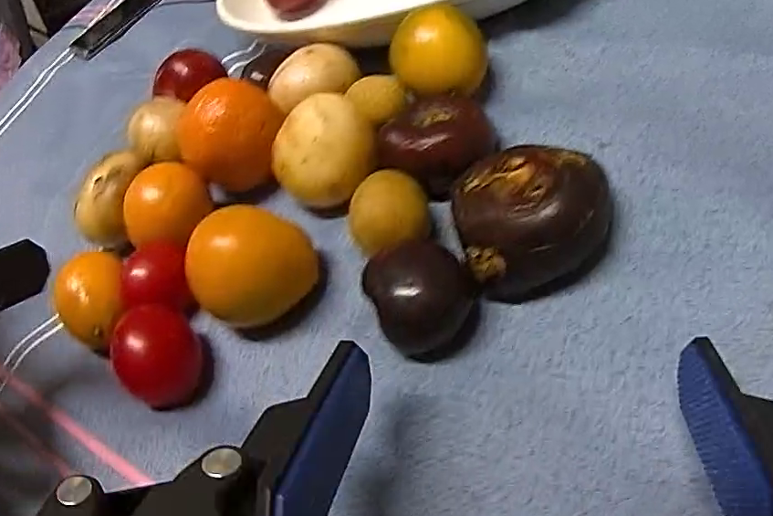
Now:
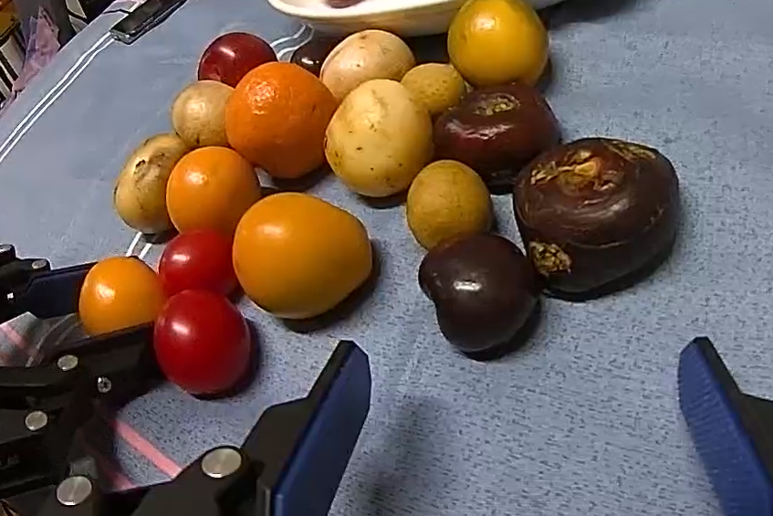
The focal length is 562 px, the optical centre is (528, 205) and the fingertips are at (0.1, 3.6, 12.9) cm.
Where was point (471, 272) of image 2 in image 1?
[410, 278]
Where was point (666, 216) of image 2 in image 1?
[596, 219]
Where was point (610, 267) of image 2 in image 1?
[544, 269]
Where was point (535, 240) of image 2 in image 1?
[471, 245]
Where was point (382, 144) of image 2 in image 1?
[326, 156]
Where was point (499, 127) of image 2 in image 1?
[437, 136]
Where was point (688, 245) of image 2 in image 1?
[622, 246]
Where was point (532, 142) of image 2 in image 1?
[470, 151]
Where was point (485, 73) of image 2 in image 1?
[426, 84]
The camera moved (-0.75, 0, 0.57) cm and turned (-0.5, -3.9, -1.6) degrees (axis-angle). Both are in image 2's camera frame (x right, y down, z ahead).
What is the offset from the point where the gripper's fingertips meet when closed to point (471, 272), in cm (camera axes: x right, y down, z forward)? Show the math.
In image 1: (410, 278)
Lens distortion: too large to triangulate
Estimated depth ≈ 13.7 cm
Right of the camera = (x - centre x) · depth / focal length = (471 - 528) · 13.7 / 562 = -1.4 cm
Down from the camera = (y - centre y) · depth / focal length = (272 - 205) · 13.7 / 562 = 1.6 cm
From the fingertips = (right, down, depth) - fingertips = (-1.4, 1.6, 13.7) - (0.1, 3.6, 12.9) = (-1.5, -2.0, 0.8) cm
Is that point where the fingertips would close? maybe
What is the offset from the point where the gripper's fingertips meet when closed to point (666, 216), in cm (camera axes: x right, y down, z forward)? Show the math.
In image 1: (596, 219)
Lens distortion: too large to triangulate
Estimated depth ≈ 14.0 cm
Right of the camera = (x - centre x) · depth / focal length = (666 - 528) · 14.0 / 562 = 3.4 cm
Down from the camera = (y - centre y) · depth / focal length = (216 - 205) · 14.0 / 562 = 0.3 cm
From the fingertips = (right, down, depth) - fingertips = (3.4, 0.3, 14.0) - (0.1, 3.6, 12.9) = (3.3, -3.3, 1.1) cm
Is that point where the fingertips would close? no
